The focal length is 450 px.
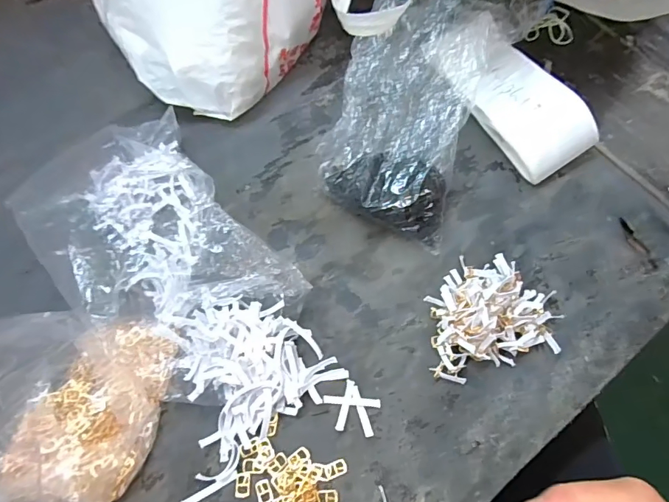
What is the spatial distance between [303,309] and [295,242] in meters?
0.07

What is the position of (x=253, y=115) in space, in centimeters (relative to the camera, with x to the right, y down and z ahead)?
(-9.1, -15.3, 52.6)

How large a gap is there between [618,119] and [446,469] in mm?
401

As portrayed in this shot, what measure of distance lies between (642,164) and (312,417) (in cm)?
41.1

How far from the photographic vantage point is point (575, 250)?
426 mm

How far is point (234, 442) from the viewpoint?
0.38 meters

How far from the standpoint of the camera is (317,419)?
0.39 metres

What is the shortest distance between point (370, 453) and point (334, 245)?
19.9cm

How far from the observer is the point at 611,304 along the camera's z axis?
409 mm

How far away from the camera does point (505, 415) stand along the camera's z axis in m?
0.38

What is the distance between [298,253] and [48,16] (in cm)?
46.1

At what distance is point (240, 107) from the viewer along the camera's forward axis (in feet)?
1.68

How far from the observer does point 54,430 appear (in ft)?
1.25

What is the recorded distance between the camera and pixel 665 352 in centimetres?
115.2

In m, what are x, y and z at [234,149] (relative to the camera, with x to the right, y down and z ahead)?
(-0.108, -0.110, 0.507)

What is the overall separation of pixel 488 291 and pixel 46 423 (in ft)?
1.30

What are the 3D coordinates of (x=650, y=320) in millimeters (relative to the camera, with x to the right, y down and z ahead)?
(298, 66, 399)

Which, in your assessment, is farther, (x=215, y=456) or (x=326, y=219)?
(x=326, y=219)

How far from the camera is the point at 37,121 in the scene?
1.759ft

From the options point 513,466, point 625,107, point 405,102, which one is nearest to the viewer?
point 513,466

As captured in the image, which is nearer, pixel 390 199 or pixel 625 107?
pixel 390 199

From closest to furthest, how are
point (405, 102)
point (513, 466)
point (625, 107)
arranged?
point (513, 466), point (405, 102), point (625, 107)
